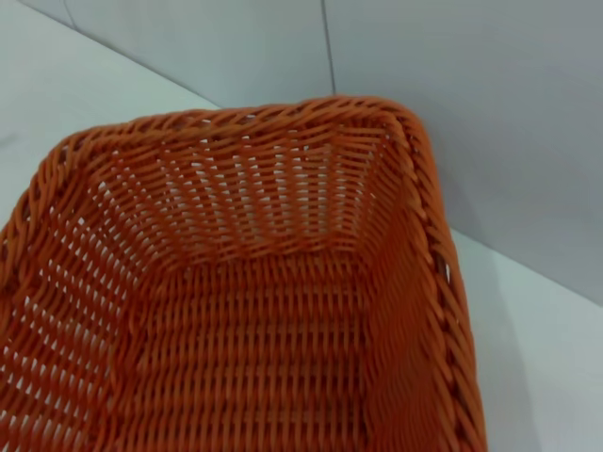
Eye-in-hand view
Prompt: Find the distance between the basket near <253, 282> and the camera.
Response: 37.8 centimeters from the camera.

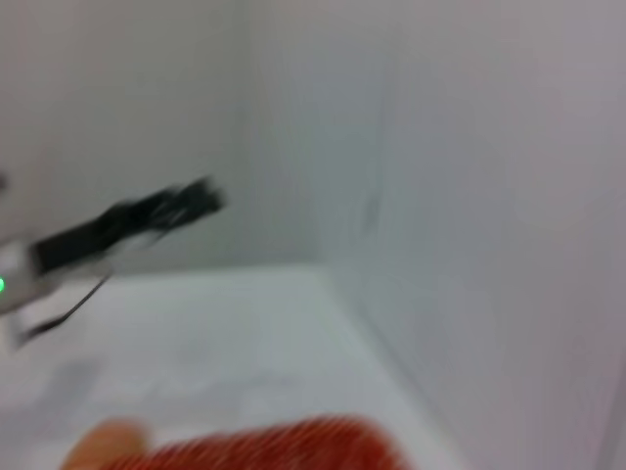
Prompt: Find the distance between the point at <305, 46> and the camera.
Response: 92.0 centimeters from the camera.

